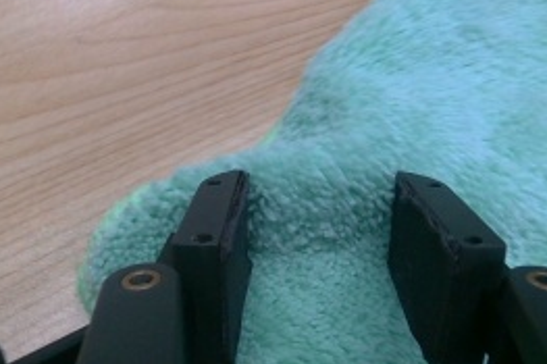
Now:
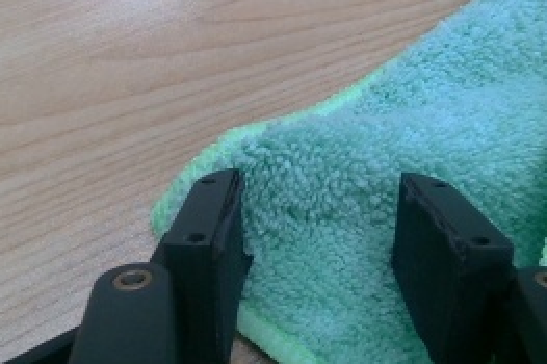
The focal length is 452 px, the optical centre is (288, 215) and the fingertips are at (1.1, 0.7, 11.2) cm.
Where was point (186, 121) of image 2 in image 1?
[57, 151]
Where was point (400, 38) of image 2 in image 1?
[289, 53]
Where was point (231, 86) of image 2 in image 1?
[109, 111]
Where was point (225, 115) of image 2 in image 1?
[101, 142]
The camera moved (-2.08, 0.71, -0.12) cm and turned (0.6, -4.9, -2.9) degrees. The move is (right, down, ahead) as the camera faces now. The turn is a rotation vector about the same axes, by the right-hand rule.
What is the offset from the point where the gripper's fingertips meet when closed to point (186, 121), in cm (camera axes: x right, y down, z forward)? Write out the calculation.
Same point in image 1: (57, 151)
Lens distortion: small
Without the rotation = (57, 151) rotated by (-0.6, 4.9, 2.9) degrees = (107, 148)
Parallax in x = 107 - 186 = -79 px
Pixels from centre = 107 - 288 = -181 px
Depth = (focal length * move right - pixels from centre * move ahead) / parallax = (452 * (-2.08) - (-181) * (-0.12)) / (-79) = (-940.16 - 21.72) / (-79) = -961.88 / (-79) = 12.2 cm
Right of the camera = (x - centre x) * depth / focal length = (186 - 288) * 12.2 / 452 = -2.8 cm
Down from the camera = (y - centre y) * depth / focal length = (121 - 215) * 12.2 / 452 = -2.5 cm
From the fingertips = (right, down, depth) - fingertips = (-2.8, -2.5, 12.2) - (1.1, 0.7, 11.2) = (-3.9, -3.2, 1.0) cm
Between the fingers? no
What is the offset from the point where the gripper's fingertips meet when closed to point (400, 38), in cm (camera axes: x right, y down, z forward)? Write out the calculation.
Same point in image 1: (289, 53)
Lens distortion: small
Without the rotation = (289, 53) rotated by (-0.6, 4.9, 2.9) degrees = (336, 59)
Parallax in x = 336 - 400 = -64 px
Pixels from centre = 336 - 288 = 48 px
Depth = (focal length * move right - pixels from centre * move ahead) / parallax = (452 * (-2.08) - 48 * (-0.12)) / (-64) = (-940.16 - (-5.76)) / (-64) = -934.4 / (-64) = 14.6 cm
Right of the camera = (x - centre x) * depth / focal length = (400 - 288) * 14.6 / 452 = 3.6 cm
Down from the camera = (y - centre y) * depth / focal length = (38 - 215) * 14.6 / 452 = -5.7 cm
From the fingertips = (right, down, depth) - fingertips = (3.6, -5.7, 14.6) - (1.1, 0.7, 11.2) = (2.5, -6.4, 3.4) cm
Between the fingers? no
